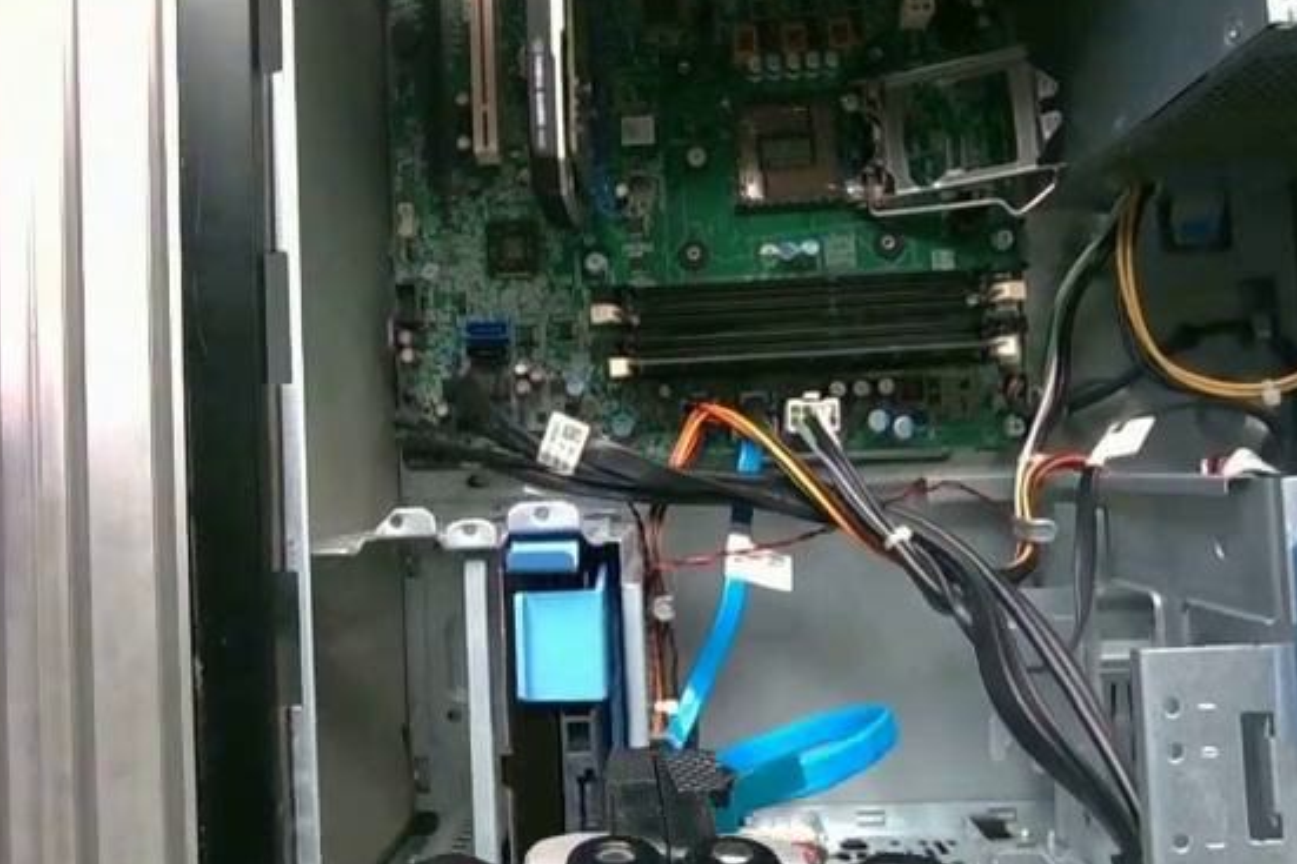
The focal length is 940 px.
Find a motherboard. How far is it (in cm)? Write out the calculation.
Position in the image: (721, 114)
Opposite edges: (394, 157), (1039, 157)
Span in the image = 1039 - 394 = 645 px
Real span: about 24.4 cm
Distance = focal length * real span / span in the image = 940 * 24.4 / 645 = 35.6 cm
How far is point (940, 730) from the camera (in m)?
0.37
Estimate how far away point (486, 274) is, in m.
0.37
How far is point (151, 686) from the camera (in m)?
0.40
